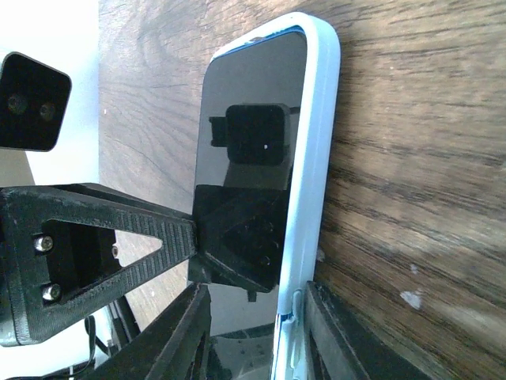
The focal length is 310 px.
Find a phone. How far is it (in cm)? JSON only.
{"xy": [269, 89], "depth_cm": 10.0}
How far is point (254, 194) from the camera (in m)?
0.11
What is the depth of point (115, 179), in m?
0.38
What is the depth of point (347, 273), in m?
0.10
